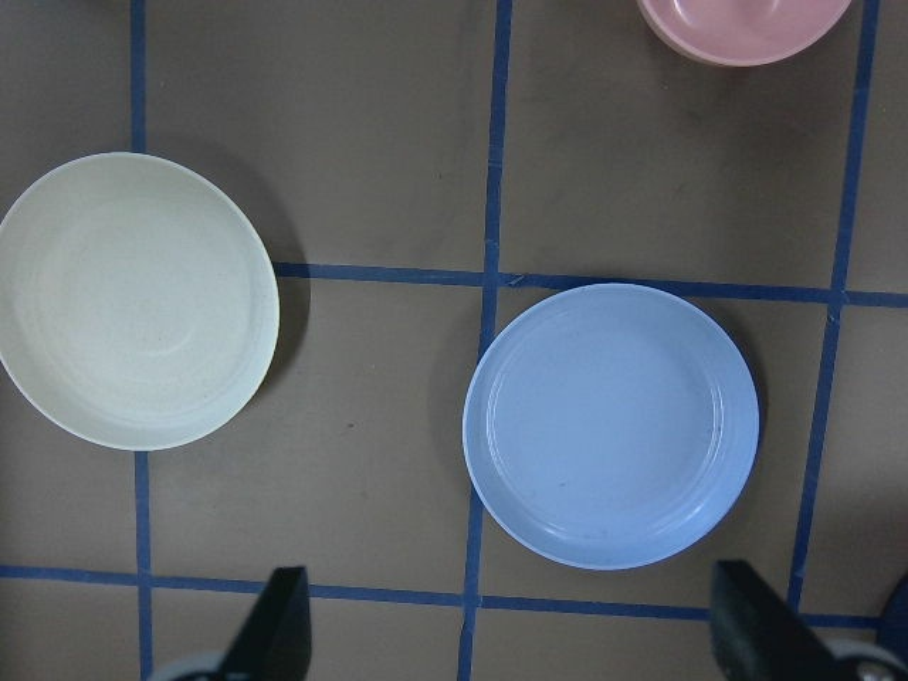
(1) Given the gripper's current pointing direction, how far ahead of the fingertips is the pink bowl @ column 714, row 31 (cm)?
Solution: Looks like 28.8 cm.
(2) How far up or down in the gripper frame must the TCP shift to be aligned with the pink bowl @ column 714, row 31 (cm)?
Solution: 22.9 cm up.
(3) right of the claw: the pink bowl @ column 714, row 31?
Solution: yes
